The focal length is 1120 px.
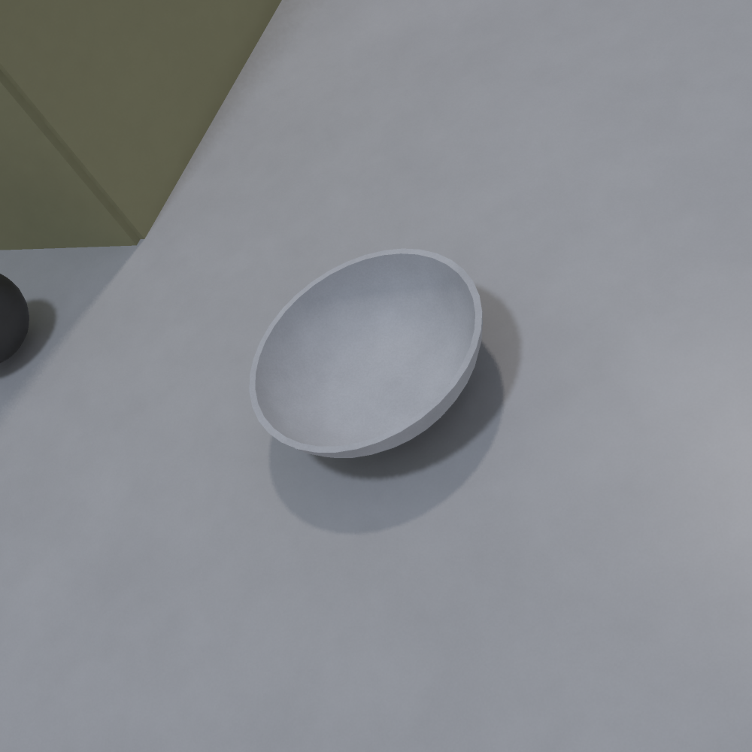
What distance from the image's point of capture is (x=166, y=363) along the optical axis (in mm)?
580

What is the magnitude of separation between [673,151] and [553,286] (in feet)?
0.292

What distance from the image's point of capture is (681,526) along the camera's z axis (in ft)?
1.321

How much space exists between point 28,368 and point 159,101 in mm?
176

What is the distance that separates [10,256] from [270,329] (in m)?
0.274

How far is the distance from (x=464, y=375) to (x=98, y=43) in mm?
315

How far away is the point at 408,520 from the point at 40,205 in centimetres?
33.1

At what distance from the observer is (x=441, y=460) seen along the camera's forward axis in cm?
46.6

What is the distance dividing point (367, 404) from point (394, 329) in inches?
1.65

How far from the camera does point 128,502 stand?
529 mm

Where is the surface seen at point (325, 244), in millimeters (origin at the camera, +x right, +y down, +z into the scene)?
(-27, -69, 584)

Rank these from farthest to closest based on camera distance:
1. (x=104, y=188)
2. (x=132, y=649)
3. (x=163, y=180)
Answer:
(x=163, y=180) > (x=104, y=188) > (x=132, y=649)

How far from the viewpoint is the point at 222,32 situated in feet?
2.333

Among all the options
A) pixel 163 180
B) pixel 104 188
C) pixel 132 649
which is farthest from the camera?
pixel 163 180

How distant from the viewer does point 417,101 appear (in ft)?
2.054

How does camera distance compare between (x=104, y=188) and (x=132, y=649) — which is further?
(x=104, y=188)

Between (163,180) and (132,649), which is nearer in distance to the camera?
(132,649)

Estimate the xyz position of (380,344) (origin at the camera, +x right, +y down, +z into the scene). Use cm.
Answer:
(0.2, -1.5, 51.7)

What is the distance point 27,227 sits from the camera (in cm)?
68.3

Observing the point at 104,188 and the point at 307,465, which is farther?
the point at 104,188

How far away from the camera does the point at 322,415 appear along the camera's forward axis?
1.647 ft

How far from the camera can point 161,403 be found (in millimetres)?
563

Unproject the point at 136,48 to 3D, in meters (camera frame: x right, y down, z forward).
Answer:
(-0.139, -0.189, 0.646)
